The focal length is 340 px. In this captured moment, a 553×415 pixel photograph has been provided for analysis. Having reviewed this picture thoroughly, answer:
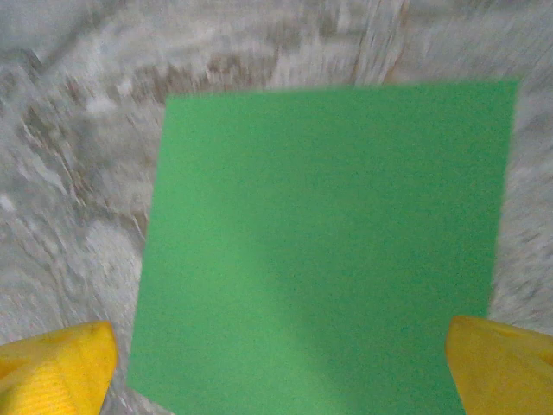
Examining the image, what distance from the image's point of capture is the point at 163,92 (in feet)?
0.752

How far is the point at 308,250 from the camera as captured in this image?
0.169m

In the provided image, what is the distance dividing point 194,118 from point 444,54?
14.3cm

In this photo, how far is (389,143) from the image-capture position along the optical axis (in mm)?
154

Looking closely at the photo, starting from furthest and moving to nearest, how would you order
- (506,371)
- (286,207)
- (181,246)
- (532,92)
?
(181,246), (286,207), (532,92), (506,371)

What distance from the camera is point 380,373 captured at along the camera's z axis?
0.486ft

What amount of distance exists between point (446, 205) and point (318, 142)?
0.067 meters

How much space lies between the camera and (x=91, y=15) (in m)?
0.279

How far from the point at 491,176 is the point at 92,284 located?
0.263 metres

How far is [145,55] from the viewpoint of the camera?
0.791 feet

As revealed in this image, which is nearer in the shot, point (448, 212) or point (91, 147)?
point (448, 212)

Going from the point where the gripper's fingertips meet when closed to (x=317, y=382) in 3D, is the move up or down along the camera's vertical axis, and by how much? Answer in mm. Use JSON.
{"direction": "down", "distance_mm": 49}

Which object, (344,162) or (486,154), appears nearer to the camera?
(486,154)

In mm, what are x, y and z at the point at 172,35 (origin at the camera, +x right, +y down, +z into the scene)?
(-72, -119, 230)

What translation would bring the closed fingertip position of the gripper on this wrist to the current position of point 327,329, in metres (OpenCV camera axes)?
(0.023, 0.023, 0.068)

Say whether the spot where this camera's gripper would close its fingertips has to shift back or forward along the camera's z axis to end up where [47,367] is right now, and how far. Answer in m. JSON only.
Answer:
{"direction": "back", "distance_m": 0.024}

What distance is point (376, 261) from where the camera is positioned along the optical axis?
6.02 inches

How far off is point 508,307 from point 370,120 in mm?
96

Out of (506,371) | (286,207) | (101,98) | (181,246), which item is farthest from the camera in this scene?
(101,98)

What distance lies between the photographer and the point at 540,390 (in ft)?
0.205

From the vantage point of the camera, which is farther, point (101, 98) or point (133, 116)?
point (101, 98)

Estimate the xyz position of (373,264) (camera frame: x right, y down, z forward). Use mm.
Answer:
(44, 26, 153)

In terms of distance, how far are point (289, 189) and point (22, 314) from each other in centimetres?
27.9

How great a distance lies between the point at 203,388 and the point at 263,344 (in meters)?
0.051

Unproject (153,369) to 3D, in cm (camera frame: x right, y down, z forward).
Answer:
(-8.0, 10.4, 21.4)

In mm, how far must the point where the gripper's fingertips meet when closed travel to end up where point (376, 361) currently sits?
78

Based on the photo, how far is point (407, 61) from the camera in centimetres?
15.3
